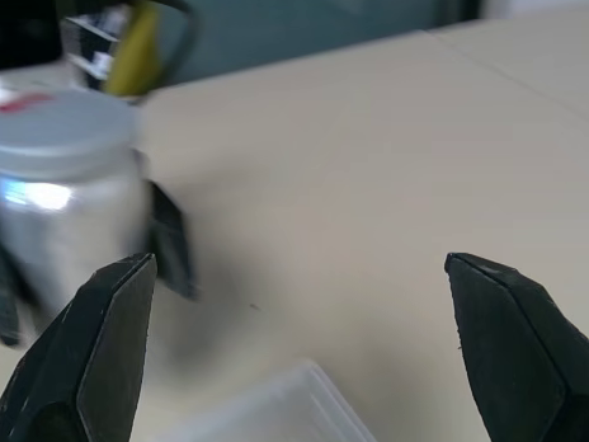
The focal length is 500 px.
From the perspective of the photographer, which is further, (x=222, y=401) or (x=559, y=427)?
(x=222, y=401)

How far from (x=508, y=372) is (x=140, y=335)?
0.075 metres

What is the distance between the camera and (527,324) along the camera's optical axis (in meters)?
0.092

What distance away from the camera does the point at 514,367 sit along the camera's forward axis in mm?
94

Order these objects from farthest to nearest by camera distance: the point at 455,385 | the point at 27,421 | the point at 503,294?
the point at 455,385
the point at 503,294
the point at 27,421

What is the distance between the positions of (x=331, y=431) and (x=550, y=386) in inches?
8.30

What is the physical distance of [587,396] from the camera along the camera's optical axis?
0.077m

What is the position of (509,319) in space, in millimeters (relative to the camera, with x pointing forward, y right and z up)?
(98, 41, -19)

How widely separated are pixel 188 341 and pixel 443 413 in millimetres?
167

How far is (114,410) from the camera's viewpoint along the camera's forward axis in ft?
0.289

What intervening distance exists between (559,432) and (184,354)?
0.904 feet

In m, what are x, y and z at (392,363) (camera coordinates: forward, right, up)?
(0.304, 0.059, -0.086)

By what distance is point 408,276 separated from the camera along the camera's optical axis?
36.7 cm

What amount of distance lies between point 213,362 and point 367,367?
9.7 cm

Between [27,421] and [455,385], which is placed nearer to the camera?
[27,421]

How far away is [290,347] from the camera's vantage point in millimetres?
322

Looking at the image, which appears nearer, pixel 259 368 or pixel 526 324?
pixel 526 324

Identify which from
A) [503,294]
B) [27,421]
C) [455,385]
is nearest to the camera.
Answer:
[27,421]

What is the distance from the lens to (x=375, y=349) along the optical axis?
0.314 metres

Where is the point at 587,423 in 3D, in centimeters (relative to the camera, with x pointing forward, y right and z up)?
(7.7, 4.4, -3.1)

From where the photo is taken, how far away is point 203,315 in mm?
354

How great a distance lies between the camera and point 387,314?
0.338m
